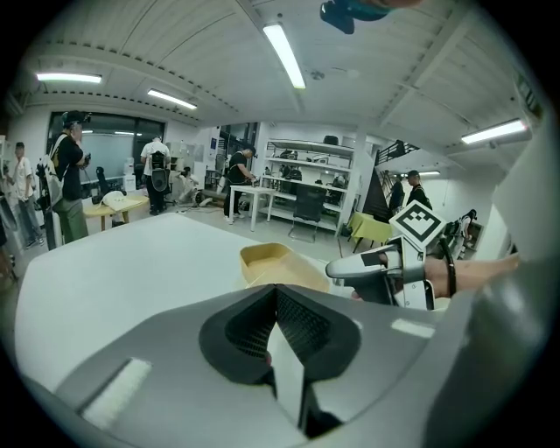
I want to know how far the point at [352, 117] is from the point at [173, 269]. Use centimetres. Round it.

395 cm

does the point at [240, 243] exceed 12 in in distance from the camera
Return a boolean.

true

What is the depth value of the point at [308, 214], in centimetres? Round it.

230 cm

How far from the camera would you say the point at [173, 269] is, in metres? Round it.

0.24 m

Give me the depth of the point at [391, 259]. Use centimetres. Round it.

16 cm

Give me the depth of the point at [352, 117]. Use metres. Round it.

2.42 m

